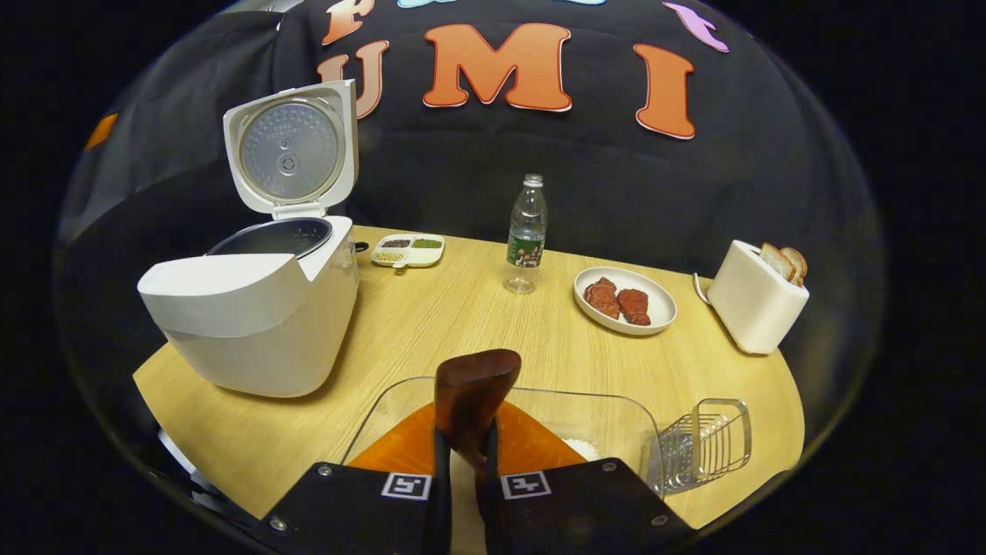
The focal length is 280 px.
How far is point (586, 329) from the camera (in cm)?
40.2
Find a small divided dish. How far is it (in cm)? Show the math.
Location: (393, 255)
Edges: (372, 250), (443, 250)
Apparent size = 443 - 372 = 71 px
Physical size ≈ 16.8 cm
Depth = focal length * physical size / apparent size = 280 * 16.8 / 71 = 66.3 cm
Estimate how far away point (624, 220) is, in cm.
61.1
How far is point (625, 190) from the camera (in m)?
0.567
